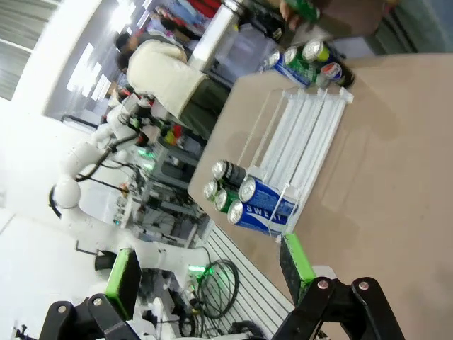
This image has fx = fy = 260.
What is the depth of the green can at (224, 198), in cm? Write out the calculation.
Actual span ≈ 5.9 cm
Endpoints: (216, 209), (232, 190)
Span in the image = √((232 − 216)² + (209 − 190)²) = 25 px
Depth = focal length × actual span / span in the image = 260 × 5.9 / 25 = 61.4 cm
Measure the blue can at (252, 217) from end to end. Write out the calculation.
Actual span ≈ 13.3 cm
Endpoints: (228, 209), (284, 229)
Span in the image = √((284 − 228)² + (229 − 209)²) = 59 px
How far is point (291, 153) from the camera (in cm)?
65.1
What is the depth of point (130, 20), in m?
4.767
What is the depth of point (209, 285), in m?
1.001
